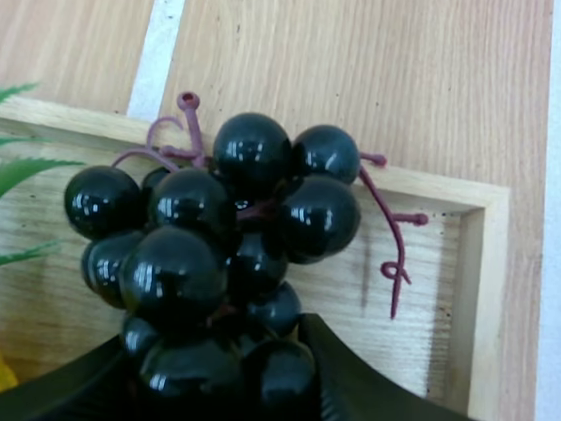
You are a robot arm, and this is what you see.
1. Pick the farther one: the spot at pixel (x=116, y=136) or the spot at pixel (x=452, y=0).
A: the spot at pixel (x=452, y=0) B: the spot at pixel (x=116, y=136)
A
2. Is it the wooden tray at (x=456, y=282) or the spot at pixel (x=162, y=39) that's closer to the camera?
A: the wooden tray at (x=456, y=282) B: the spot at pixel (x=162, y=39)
A
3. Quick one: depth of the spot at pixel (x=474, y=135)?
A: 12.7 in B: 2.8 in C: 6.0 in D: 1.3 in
C
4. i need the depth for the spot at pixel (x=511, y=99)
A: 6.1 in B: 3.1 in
A
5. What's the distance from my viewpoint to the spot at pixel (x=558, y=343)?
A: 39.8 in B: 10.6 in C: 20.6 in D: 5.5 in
D
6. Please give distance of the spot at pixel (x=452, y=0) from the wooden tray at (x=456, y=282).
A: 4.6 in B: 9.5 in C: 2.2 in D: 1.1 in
A
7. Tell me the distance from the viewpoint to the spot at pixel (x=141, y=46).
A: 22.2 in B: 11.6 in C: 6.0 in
C
